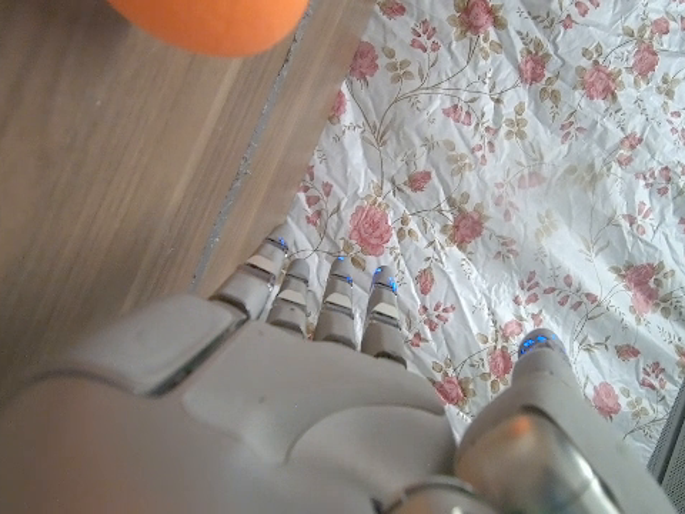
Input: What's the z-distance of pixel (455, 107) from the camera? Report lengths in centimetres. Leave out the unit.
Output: 55
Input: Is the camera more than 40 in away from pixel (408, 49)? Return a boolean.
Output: false
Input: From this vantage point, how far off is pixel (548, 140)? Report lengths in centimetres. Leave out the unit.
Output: 55
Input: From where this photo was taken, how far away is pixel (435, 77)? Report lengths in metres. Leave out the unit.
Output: 0.55
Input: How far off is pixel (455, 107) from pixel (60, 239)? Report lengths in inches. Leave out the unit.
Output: 22
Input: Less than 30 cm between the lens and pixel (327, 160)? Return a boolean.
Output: false
